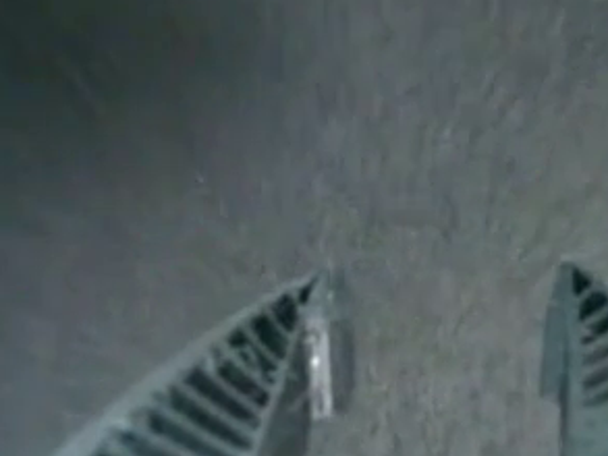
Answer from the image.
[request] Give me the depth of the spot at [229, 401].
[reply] The camera is 105 millimeters from the spot at [229, 401].
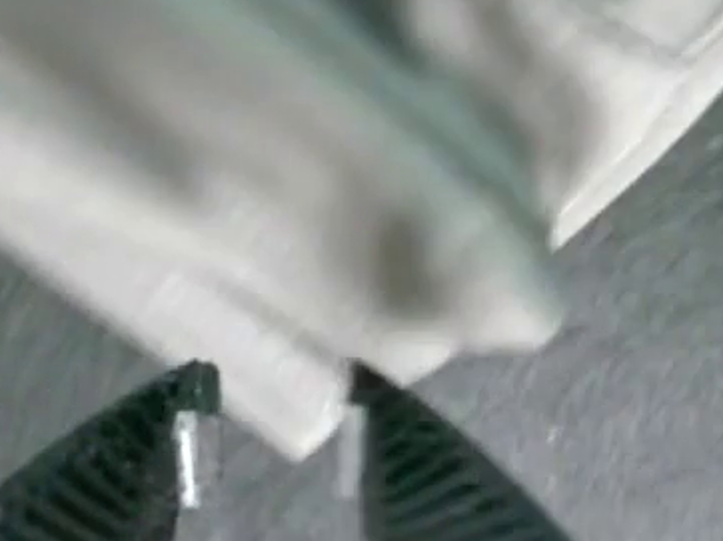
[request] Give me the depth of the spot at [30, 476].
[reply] The camera is 103 millimeters from the spot at [30, 476].
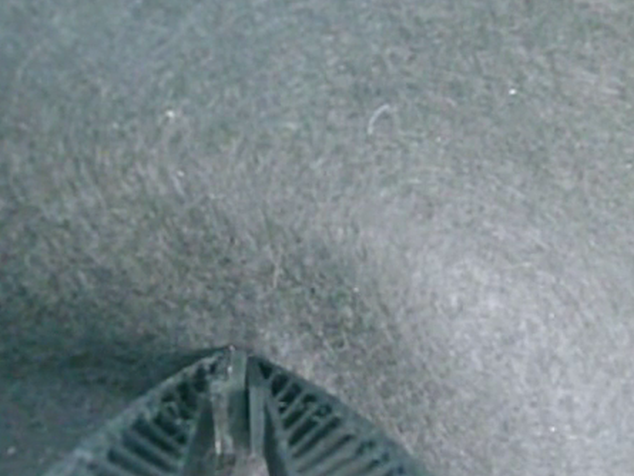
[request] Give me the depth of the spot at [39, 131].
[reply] The camera is 122 millimeters from the spot at [39, 131].
